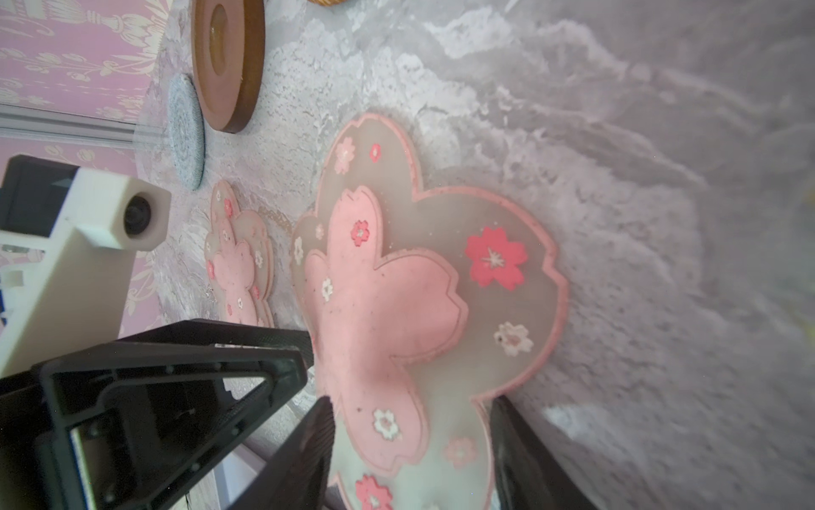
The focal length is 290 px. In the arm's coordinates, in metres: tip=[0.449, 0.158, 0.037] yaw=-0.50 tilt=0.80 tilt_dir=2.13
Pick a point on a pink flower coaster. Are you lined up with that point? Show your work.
Pink flower coaster: at (431, 289)
Spot straight below the gripper: (429, 395)
Offset right in the image ≈ 0.000 m
Offset up in the image ≈ 0.037 m
Image right, in the arm's axes = (cos(yaw), sin(yaw)) = (cos(-0.50), sin(-0.50)) = (0.878, -0.479)
Image up, in the arm's axes = (-sin(yaw), cos(yaw)) = (0.479, 0.878)
Move = offset right * image right + offset up * image up = 0.000 * (0.878, -0.479) + 0.037 * (0.479, 0.878) = (0.018, 0.032) m
Target = tip + move = (0.449, 0.158) + (0.018, 0.032) = (0.467, 0.190) m
Length of the move = sqrt(0.018^2 + 0.032^2) = 0.037 m
Lined up (within 0.02 m)? 0.037 >= 0.02, so no
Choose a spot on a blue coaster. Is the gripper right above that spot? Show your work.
Blue coaster: at (185, 121)
Spot straight below the gripper: (429, 395)
Offset right in the image ≈ -0.298 m
Offset up in the image ≈ 0.147 m
Image right, in the arm's axes = (cos(yaw), sin(yaw)) = (cos(-0.50), sin(-0.50)) = (0.878, -0.479)
Image up, in the arm's axes = (-sin(yaw), cos(yaw)) = (0.479, 0.878)
Move = offset right * image right + offset up * image up = -0.298 * (0.878, -0.479) + 0.147 * (0.479, 0.878) = (-0.191, 0.272) m
Target = tip + move = (0.449, 0.158) + (-0.191, 0.272) = (0.258, 0.430) m
Length of the move = sqrt((-0.191)^2 + 0.272^2) = 0.332 m
Lined up (within 0.02 m)? 0.332 >= 0.02, so no
